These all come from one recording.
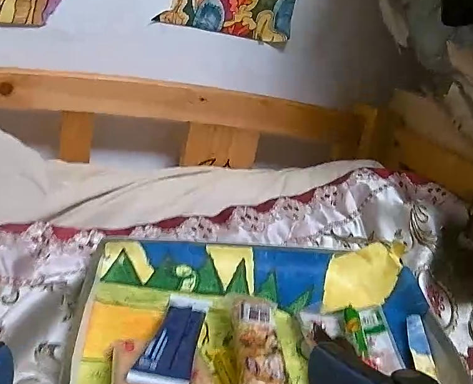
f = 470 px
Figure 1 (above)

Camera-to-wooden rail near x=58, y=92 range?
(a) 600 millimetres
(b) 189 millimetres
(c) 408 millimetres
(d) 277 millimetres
a
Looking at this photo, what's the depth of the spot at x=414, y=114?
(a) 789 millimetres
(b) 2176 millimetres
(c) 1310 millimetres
a
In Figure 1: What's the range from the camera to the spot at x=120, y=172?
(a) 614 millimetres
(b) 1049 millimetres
a
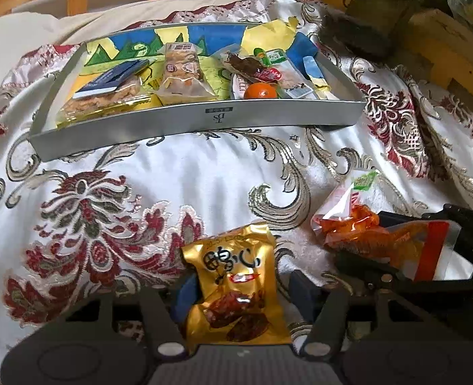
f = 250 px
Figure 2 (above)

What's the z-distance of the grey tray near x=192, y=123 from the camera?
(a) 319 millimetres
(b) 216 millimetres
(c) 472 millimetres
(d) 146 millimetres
b
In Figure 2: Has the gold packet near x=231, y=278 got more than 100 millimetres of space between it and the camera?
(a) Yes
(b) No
a
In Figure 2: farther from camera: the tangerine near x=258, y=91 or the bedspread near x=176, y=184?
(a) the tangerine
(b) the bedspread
a
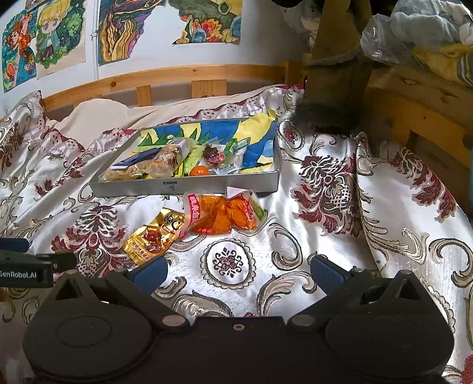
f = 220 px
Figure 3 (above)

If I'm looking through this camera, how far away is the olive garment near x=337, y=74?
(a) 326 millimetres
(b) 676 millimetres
a
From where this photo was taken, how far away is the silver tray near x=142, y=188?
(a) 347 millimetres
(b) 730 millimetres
a
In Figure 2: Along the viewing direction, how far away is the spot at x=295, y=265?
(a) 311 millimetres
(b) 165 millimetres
b
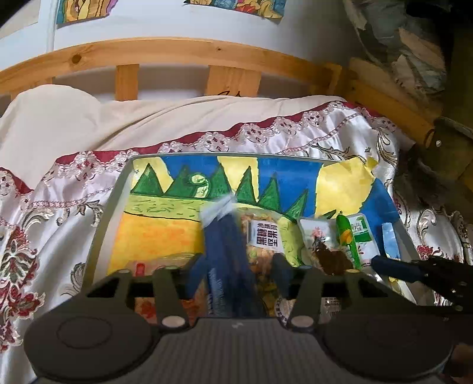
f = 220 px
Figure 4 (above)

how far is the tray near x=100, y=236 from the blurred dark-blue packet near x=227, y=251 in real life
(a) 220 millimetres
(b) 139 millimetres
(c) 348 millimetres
b
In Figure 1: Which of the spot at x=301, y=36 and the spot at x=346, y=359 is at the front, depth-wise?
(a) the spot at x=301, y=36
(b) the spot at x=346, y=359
b
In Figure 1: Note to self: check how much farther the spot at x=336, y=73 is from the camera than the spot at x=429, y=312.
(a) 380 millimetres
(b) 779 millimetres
a
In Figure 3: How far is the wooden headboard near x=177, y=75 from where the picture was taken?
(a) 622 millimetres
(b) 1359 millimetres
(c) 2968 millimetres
a
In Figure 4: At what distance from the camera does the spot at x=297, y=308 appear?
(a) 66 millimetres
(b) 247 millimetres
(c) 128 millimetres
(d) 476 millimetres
a
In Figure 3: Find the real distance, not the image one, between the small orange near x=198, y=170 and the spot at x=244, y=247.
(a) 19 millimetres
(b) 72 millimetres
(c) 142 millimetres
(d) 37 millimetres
c
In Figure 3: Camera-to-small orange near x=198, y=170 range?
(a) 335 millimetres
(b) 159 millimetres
a
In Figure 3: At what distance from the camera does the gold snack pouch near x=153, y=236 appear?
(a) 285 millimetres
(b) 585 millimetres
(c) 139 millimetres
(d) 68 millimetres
a
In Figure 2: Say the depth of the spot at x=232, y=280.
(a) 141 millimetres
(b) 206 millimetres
a
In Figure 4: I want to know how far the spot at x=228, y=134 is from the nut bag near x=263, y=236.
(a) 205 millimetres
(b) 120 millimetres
a
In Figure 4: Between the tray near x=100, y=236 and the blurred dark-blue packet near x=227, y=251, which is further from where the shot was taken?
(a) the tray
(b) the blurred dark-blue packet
a
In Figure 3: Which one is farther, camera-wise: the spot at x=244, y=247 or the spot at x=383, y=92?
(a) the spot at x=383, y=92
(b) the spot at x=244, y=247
a
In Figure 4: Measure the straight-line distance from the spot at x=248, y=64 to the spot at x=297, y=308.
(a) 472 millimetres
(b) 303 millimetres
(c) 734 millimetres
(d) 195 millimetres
a
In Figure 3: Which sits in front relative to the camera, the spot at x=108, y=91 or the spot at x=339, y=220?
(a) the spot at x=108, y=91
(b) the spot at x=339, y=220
b
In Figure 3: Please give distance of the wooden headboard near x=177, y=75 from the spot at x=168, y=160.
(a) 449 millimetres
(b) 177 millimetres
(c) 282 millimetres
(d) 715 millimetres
a
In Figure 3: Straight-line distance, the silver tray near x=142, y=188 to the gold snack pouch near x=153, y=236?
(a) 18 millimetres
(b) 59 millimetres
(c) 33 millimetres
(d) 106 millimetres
d
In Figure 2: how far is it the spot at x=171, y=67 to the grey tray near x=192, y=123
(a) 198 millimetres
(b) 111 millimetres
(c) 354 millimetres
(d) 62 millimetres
d
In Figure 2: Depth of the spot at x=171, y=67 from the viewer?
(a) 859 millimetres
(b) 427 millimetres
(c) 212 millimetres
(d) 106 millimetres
c
